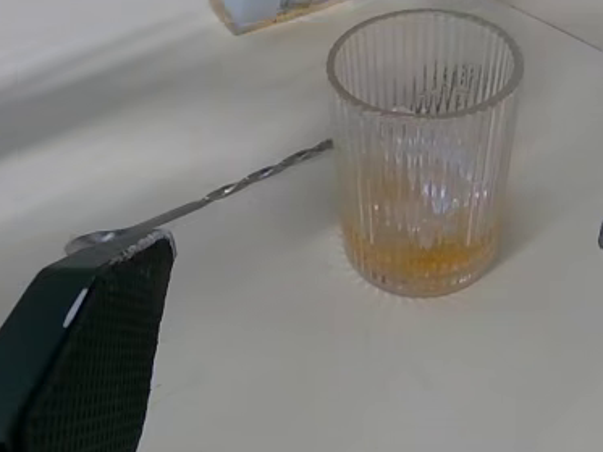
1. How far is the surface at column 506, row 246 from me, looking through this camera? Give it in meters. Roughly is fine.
0.27
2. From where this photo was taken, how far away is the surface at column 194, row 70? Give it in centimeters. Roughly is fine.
39
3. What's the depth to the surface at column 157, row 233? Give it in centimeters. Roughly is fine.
10
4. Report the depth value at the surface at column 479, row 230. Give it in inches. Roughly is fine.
9
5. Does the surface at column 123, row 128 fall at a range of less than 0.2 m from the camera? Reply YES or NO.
NO
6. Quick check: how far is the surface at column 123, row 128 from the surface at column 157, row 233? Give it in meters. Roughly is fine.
0.27
